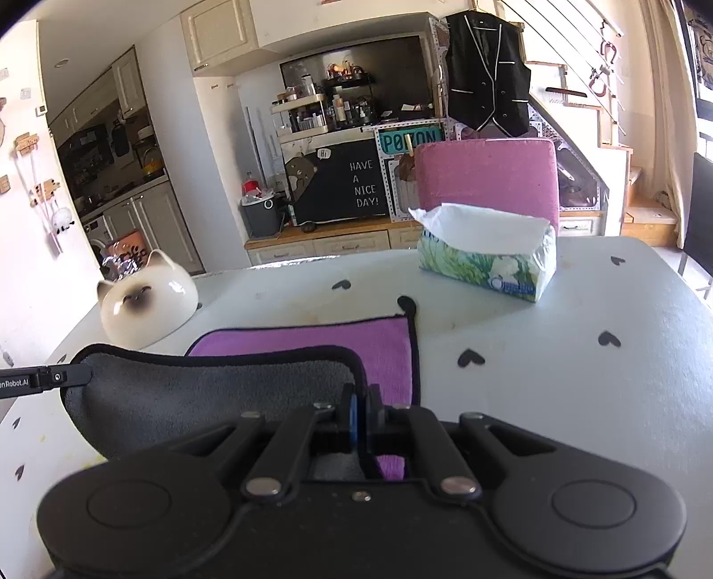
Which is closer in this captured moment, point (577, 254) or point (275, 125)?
point (577, 254)

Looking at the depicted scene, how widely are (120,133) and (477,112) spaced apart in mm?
2923

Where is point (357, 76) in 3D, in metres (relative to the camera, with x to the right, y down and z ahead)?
(-0.036, -1.313, 1.538)

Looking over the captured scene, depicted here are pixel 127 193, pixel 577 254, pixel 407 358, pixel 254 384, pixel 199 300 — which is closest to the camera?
pixel 254 384

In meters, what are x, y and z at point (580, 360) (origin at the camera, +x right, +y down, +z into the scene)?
(0.208, 0.049, 0.267)

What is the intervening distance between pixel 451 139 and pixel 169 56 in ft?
5.998

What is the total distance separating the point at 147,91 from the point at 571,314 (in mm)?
2508

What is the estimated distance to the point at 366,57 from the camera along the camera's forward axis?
166.9 cm

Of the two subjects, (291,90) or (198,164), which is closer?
(291,90)

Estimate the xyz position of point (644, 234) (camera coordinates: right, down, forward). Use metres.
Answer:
(1.897, -0.507, 1.597)

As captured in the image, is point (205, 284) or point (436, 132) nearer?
point (205, 284)

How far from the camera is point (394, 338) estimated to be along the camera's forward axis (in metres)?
0.346

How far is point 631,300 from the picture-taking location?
0.312 metres

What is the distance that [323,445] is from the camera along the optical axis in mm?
86

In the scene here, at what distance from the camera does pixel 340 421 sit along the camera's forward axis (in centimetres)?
9.1

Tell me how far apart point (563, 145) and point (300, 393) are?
1.985 m

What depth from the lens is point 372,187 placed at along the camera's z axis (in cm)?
185.4

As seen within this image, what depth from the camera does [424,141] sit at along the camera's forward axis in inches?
63.10

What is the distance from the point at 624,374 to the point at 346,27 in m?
1.953

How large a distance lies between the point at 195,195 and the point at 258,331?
6.583 ft

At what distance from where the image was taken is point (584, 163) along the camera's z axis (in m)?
1.489

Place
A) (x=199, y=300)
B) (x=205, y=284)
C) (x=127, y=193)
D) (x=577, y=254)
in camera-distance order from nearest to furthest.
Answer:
(x=577, y=254)
(x=199, y=300)
(x=205, y=284)
(x=127, y=193)

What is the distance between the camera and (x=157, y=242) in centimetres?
222.4
